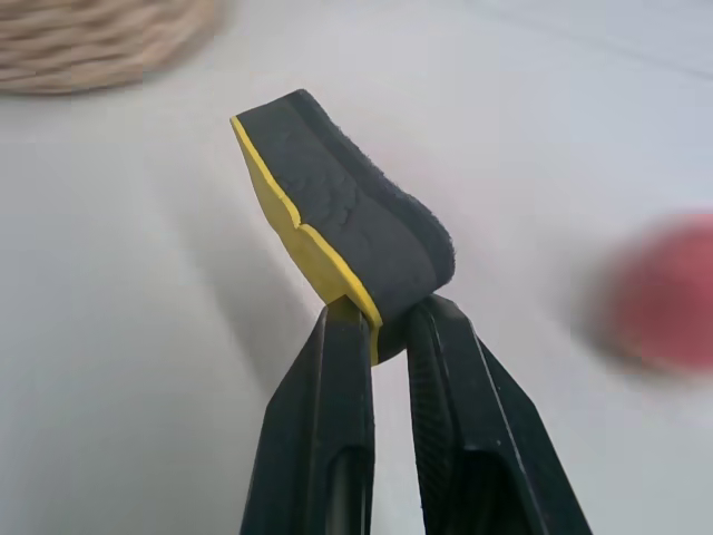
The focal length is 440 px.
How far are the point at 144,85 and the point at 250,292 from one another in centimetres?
15.6

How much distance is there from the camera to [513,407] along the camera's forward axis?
6.4cm

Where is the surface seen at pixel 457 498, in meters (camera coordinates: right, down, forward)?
(0.015, 0.033, 0.061)

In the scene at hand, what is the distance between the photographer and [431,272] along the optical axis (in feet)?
0.300

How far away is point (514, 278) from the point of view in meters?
0.194

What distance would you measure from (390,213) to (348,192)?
1.2cm

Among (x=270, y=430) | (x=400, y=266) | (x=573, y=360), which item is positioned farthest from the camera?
(x=573, y=360)

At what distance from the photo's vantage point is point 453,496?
2.41 inches

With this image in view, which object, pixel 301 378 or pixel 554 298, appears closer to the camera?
pixel 301 378

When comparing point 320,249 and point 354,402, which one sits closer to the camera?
point 354,402

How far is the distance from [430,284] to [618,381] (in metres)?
0.126

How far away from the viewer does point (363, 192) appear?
106 mm

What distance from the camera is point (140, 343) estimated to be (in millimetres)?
182

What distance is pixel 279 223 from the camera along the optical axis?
0.373 ft

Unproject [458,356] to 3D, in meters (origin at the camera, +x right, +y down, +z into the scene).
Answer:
(0.017, 0.014, 0.070)

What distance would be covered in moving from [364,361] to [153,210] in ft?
0.594

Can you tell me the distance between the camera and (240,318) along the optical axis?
18.7cm

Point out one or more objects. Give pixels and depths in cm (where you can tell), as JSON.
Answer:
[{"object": "yellow-and-black sponge", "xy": [334, 213], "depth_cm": 10.0}, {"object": "peach", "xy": [668, 295]}]
